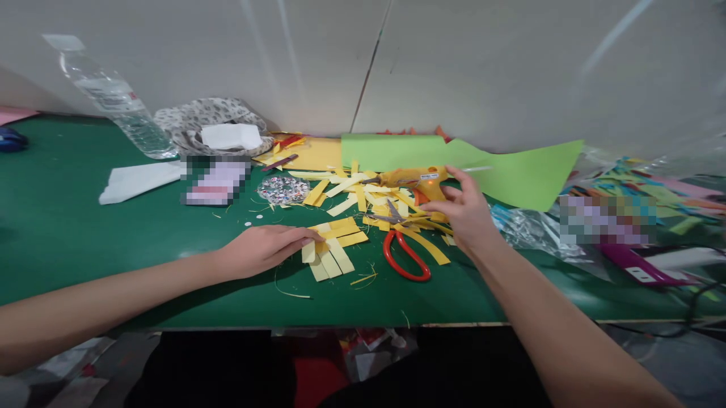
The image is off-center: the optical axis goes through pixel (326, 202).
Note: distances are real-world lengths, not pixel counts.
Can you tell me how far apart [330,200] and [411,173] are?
0.529 ft

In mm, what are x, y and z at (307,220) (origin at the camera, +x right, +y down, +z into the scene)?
(-33, 42, 310)

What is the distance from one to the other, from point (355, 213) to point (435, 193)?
13.8cm

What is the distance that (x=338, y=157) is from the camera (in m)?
0.469

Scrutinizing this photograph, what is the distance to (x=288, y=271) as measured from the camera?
240mm

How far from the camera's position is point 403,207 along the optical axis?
0.354 m

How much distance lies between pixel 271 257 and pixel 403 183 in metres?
0.207

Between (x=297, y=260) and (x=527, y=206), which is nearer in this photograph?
(x=297, y=260)

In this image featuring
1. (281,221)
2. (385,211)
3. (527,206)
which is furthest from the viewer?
(527,206)

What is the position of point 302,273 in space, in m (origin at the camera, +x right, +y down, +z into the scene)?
(-0.032, 0.128, 0.240)

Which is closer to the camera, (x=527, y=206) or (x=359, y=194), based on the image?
(x=359, y=194)

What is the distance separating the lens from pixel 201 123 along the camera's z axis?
0.422 metres

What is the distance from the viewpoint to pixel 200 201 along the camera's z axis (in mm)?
313

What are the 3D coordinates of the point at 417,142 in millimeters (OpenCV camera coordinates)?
(262, -230, 514)

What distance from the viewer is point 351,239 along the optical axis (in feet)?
0.932

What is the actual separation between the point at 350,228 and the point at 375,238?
0.144ft

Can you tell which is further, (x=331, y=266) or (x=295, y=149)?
(x=295, y=149)

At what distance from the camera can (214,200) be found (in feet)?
1.021

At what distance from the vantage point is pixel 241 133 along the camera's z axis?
0.430 metres

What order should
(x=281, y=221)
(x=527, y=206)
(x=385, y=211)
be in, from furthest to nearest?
1. (x=527, y=206)
2. (x=385, y=211)
3. (x=281, y=221)

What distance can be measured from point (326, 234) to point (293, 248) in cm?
7.5

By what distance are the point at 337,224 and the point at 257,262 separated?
14.5 cm

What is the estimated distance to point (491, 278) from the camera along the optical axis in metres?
0.187
